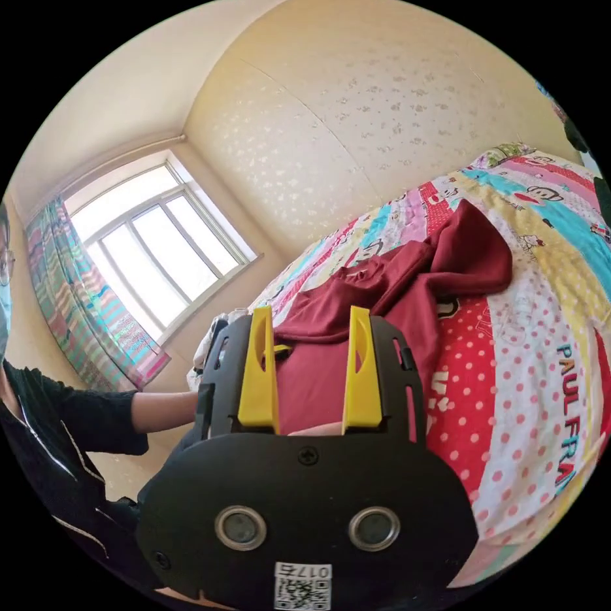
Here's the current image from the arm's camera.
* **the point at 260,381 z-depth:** 0.070 meters
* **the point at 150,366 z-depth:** 1.058 meters
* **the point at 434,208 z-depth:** 0.591 meters
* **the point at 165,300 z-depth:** 1.488 meters
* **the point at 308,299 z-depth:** 0.591 meters
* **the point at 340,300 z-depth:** 0.343 meters
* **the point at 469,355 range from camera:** 0.148 meters
